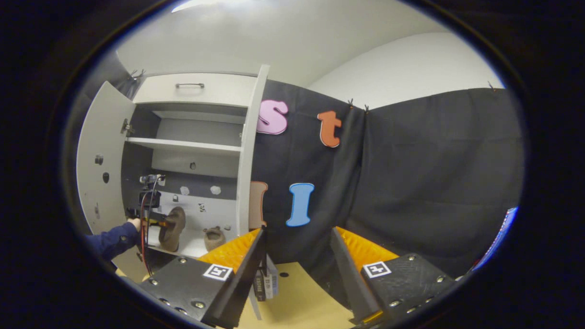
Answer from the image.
Query: Say which is more distant from the camera: the shoe cabinet near (194, 118) or the drawer handle near (190, 85).
A) the shoe cabinet B) the drawer handle
Result: A
Query: Assess if point (349, 71) is at a larger distance from the camera than point (319, 276).
A) No B) Yes
Result: B
Query: In this image, is point (323, 111) over 50cm away from the camera?
A) Yes B) No
Result: A
Query: From the camera's point of view, which is nearer: point (359, 189) or point (414, 205)?
A) point (359, 189) B) point (414, 205)
Result: B
Query: Let me know the depth of point (294, 196).
A) 81cm B) 9cm C) 40cm D) 19cm
Result: A
Query: Next, the distance between point (349, 71) and point (323, 111).
A) 322cm B) 160cm
Result: B
